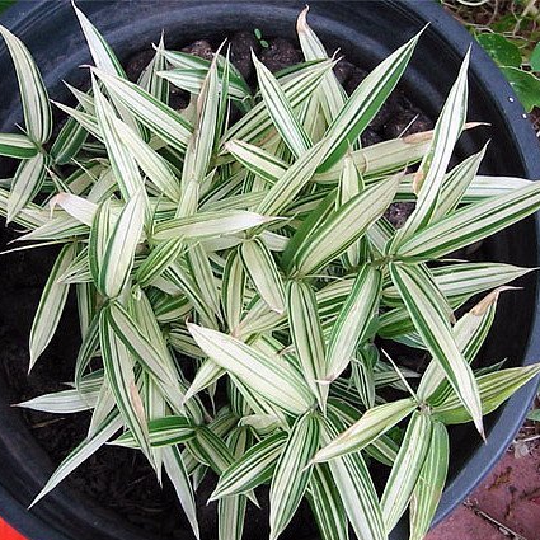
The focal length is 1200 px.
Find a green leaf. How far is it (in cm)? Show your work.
Location: (437, 333)
Edges: (402, 263), (483, 433)
Size in the image = sqrt((483 - 402)^2 + (433 - 263)^2) = 188 px
Actual size: about 8.9 cm
Depth = focal length * actual size / size in the image = 1200 * 8.9 / 188 = 56.8 cm
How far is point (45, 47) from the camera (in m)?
0.707
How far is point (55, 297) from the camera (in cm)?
64.5
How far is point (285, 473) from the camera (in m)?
0.594
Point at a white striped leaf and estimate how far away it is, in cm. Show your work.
Location: (437, 158)
Edges: (397, 247), (468, 51)
Size in the image = sqrt((468 - 397)^2 + (247 - 51)^2) = 208 px
Actual size: about 10.1 cm
Depth = focal length * actual size / size in the image = 1200 * 10.1 / 208 = 58.3 cm
